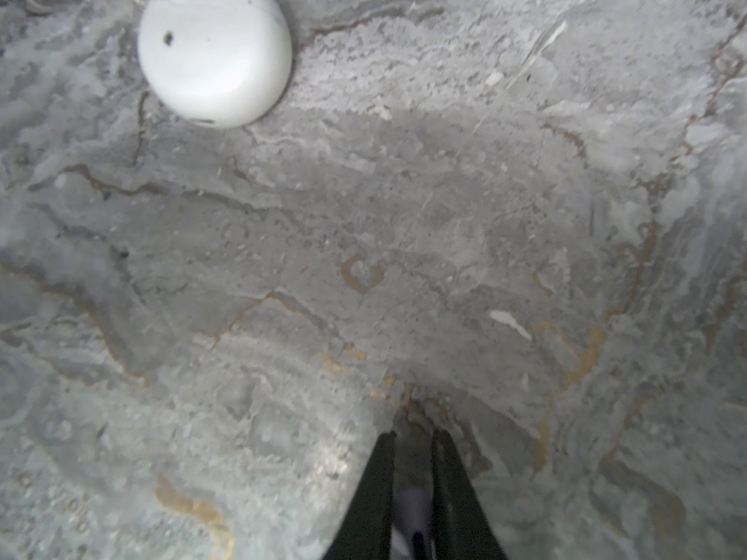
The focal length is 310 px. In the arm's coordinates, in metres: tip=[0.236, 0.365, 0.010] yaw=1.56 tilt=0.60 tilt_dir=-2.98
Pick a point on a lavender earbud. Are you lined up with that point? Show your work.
Lavender earbud: at (410, 508)
Spot straight below the gripper: (412, 444)
Error right in the picture: about -0.001 m
Error up in the picture: about -0.016 m
Picture right, in the arm's axes = (cos(yaw), sin(yaw)) = (cos(1.56), sin(1.56)) = (0.011, 1.000)
Picture up, in the arm's axes = (-sin(yaw), cos(yaw)) = (-1.000, 0.011)
Move = error right * picture right + error up * picture up = -0.001 * (0.011, 1.000) + (-0.016) * (-1.000, 0.011) = (0.016, -0.001) m
Target = tip + move = (0.236, 0.365) + (0.016, -0.001) = (0.252, 0.364) m
Distance to move = sqrt(0.016^2 + (-0.001)^2) = 0.016 m
Lined up (within 0.02 m)? 0.016 < 0.02, so yes
